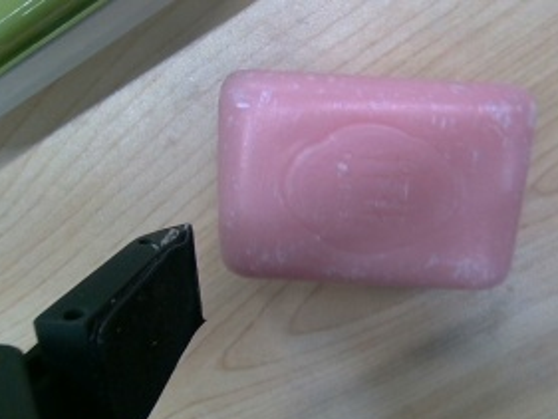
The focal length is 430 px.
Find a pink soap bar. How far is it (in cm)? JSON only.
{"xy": [374, 165], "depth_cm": 10.1}
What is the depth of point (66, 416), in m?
0.065
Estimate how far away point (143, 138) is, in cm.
13.0
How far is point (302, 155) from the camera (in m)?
0.101
